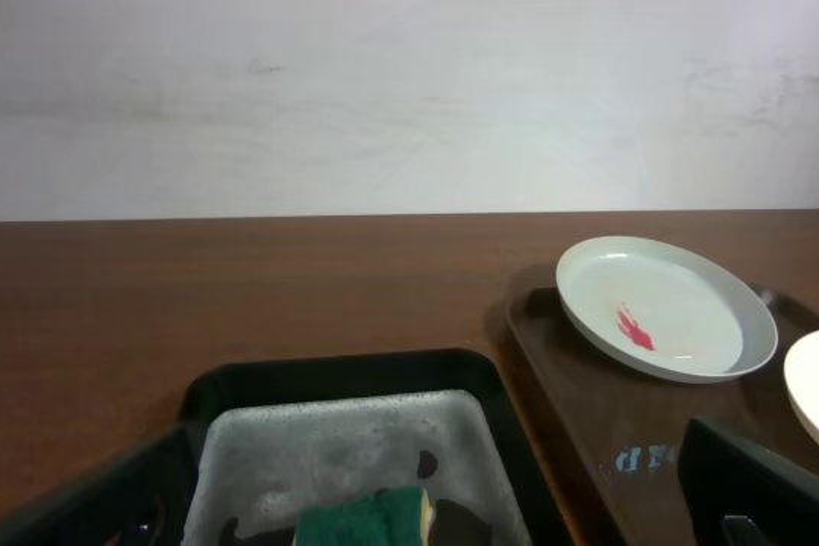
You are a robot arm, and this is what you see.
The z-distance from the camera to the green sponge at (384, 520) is 9 inches.
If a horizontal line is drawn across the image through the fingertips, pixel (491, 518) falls below it.
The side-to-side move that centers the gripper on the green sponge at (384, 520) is 1 inch left.
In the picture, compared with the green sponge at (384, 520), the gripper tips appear higher.
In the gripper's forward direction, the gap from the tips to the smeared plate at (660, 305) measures 13 inches.
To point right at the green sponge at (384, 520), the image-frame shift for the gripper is down.
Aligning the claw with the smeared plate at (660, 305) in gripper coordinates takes 8 inches right and 6 inches down.
